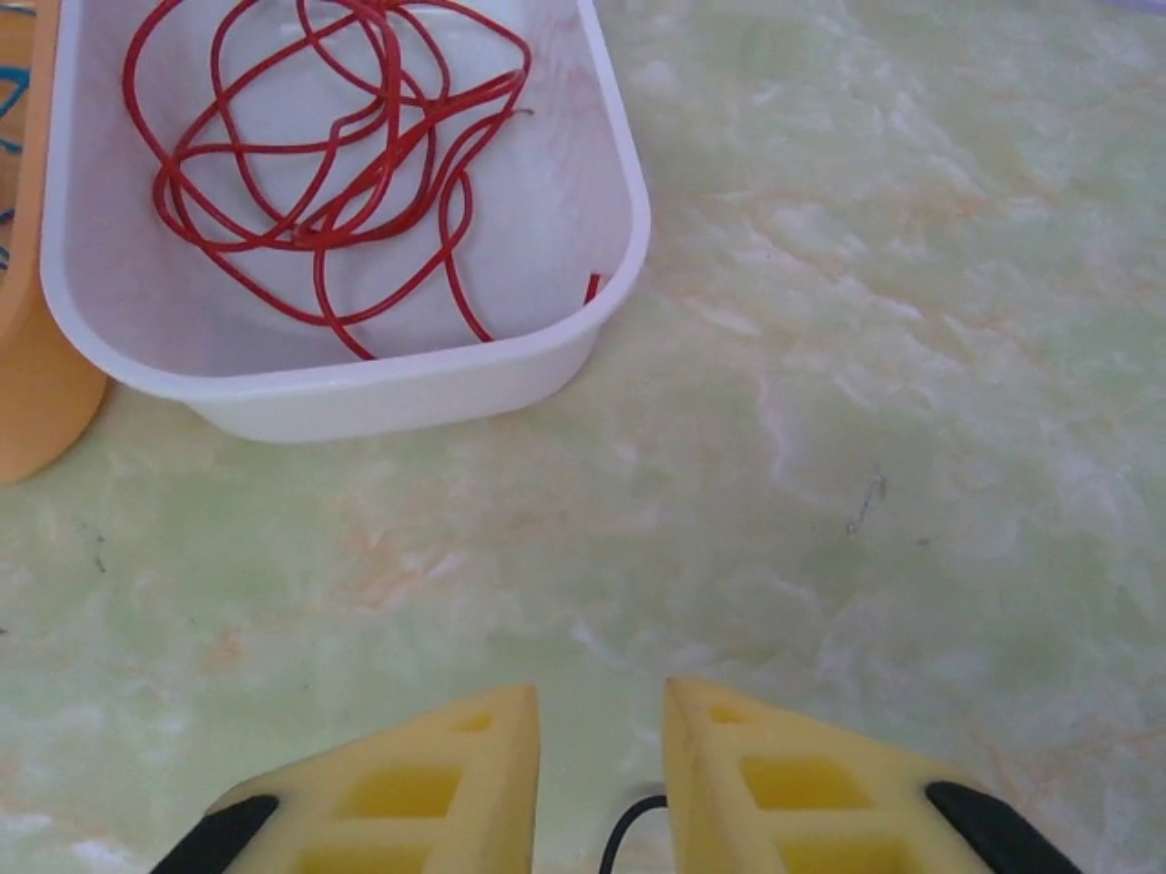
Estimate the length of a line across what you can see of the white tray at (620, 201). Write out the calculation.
Physical size ≈ 16.3 cm
Edges: (44, 221), (649, 221)
Apparent size = 649 - 44 = 605 px
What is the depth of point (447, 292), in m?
0.258
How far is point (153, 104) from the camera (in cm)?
25.6
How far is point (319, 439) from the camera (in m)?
0.227
